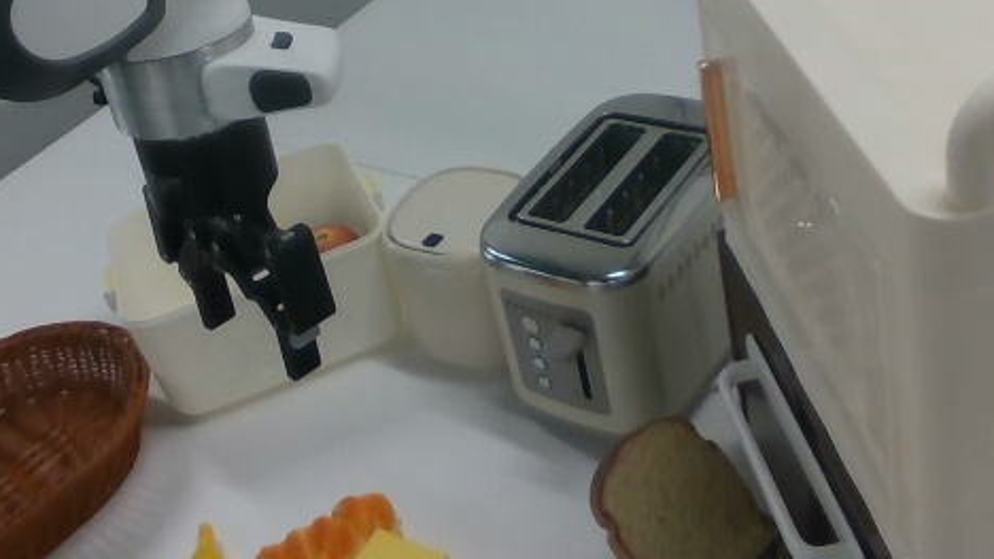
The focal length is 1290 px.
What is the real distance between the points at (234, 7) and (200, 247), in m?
0.166
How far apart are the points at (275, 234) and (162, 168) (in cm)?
7.2
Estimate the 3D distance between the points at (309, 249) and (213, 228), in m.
0.068
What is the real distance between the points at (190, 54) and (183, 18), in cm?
1.9
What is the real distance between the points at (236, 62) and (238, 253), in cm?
12.5
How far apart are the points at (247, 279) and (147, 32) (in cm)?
16.2
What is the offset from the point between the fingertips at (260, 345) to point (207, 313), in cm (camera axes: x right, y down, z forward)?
-3.7, -1.8, 2.0
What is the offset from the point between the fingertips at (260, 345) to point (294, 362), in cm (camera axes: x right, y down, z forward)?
2.6, 0.4, -4.5
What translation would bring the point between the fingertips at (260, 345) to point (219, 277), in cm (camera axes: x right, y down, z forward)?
-2.9, -4.1, 2.0
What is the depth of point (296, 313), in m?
0.720
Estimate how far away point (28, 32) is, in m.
0.582
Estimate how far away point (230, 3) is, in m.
0.679
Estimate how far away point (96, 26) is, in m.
0.603
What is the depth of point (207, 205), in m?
0.713
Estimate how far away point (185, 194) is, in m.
0.710
